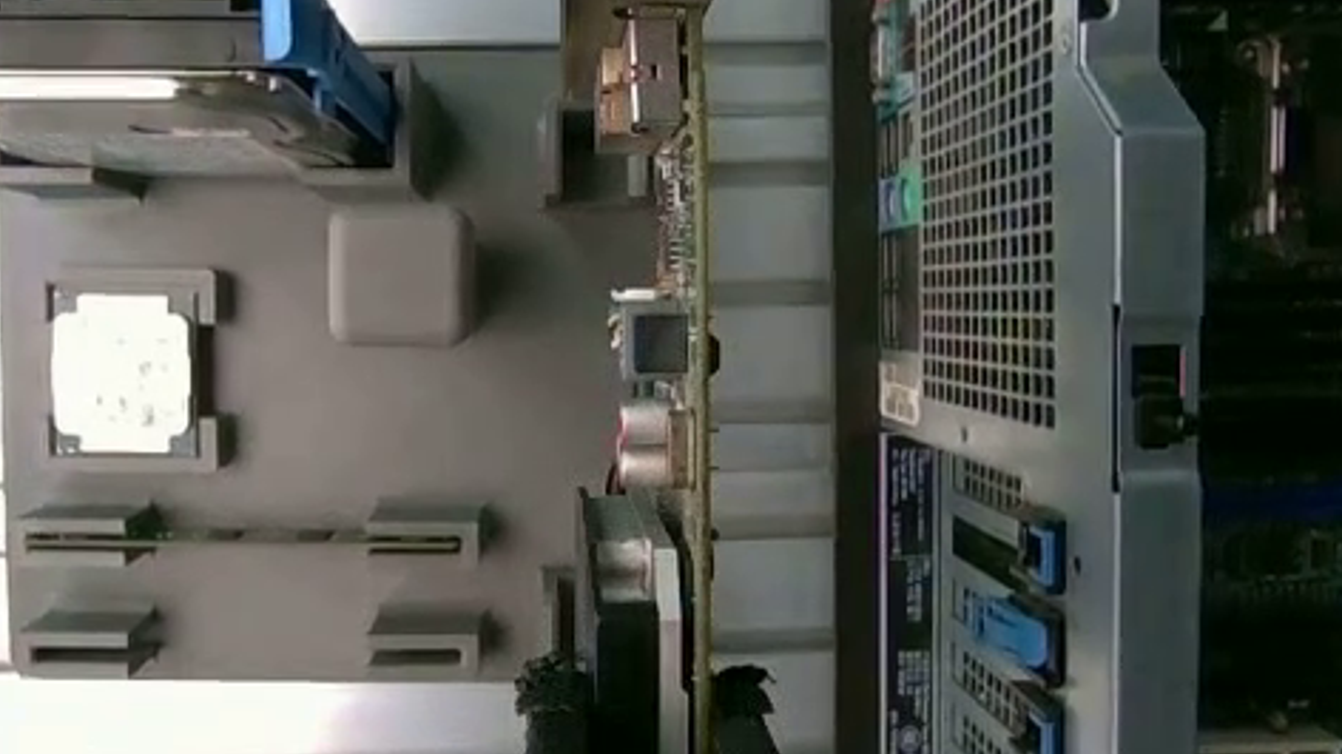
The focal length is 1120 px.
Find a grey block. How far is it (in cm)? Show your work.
Pixel: (402, 260)
Edge pixels: (328, 275), (473, 275)
Size in pixels = 473 − 328 = 145 px
Real size ≈ 3.0 cm
Distance from the camera = focal length × real size / size in pixels = 1120 × 3.0 / 145 = 23.2 cm
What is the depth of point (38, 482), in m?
0.370
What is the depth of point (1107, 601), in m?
0.215
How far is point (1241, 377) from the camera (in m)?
0.356
